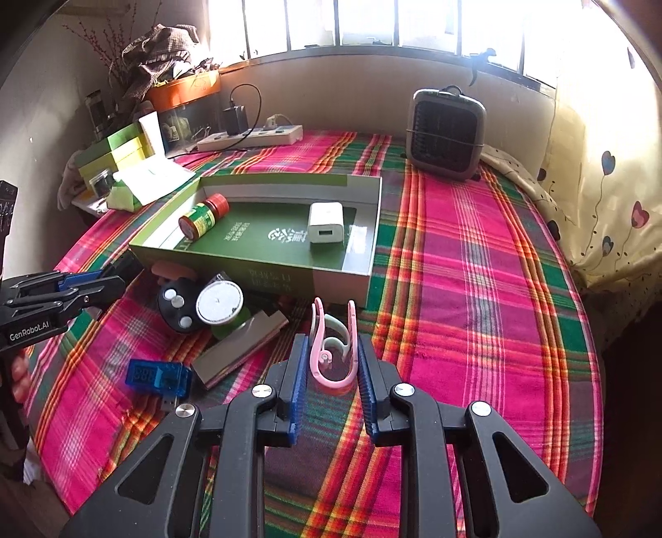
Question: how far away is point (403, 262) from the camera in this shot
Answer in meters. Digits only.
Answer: 0.219

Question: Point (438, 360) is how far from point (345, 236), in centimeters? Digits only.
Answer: 14.3

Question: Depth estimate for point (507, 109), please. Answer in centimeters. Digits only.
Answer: 34.8

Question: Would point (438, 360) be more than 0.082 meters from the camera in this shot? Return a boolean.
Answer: true

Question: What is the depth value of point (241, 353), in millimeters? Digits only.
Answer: 156

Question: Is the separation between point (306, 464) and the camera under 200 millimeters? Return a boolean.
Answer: true

